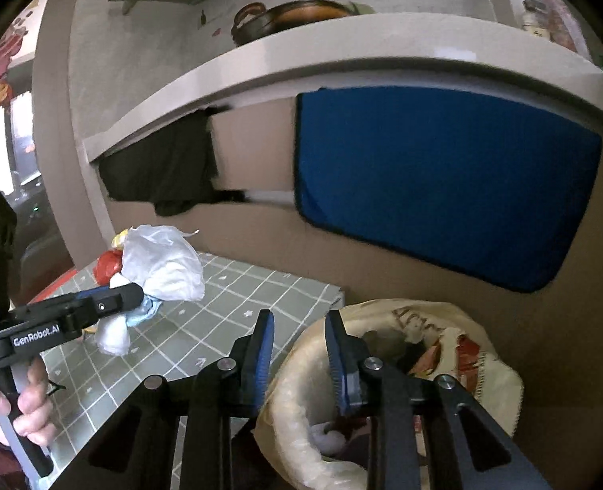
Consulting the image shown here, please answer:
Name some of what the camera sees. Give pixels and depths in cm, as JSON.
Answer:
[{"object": "trash bag", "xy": [300, 386], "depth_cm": 19.5}]

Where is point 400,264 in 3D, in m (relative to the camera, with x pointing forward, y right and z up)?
(0.296, 0.127, -0.024)

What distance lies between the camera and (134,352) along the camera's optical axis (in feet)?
0.841

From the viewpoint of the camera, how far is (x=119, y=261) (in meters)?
0.403

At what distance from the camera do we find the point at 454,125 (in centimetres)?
18.7

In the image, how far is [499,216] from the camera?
0.199 meters

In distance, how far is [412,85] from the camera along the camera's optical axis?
199mm

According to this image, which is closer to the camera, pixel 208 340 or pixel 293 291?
pixel 208 340

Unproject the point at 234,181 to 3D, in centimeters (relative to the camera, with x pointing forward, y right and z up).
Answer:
(36.8, -10.5, 10.0)

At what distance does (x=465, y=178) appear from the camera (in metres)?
0.204

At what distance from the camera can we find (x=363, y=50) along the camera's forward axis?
0.176 metres

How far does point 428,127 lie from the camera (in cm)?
20.2

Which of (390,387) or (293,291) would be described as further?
(293,291)

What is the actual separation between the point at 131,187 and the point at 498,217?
0.765 m

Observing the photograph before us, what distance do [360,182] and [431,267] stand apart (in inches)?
5.43

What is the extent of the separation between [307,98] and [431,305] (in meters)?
0.273

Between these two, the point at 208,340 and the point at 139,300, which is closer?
the point at 139,300

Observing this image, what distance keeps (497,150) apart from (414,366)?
0.242 m
